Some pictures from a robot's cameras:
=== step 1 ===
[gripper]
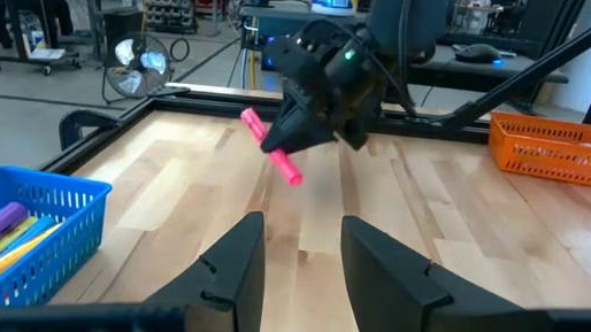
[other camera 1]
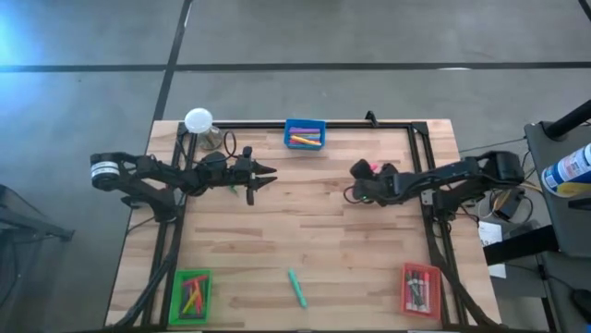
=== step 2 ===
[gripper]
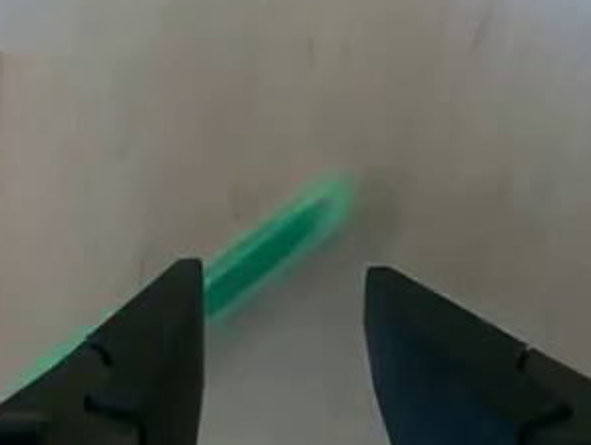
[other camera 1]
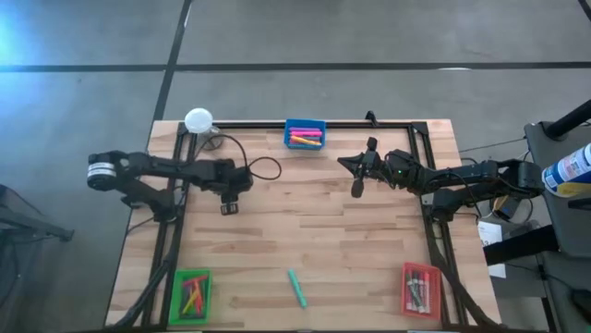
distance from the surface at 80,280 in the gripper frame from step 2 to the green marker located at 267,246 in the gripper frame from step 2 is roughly 3.8 centimetres
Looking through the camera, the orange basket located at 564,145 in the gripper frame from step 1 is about 49.8 centimetres away.
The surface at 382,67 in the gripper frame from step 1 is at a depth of 35.9 centimetres.
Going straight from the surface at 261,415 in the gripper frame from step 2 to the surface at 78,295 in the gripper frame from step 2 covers 4.2 centimetres.
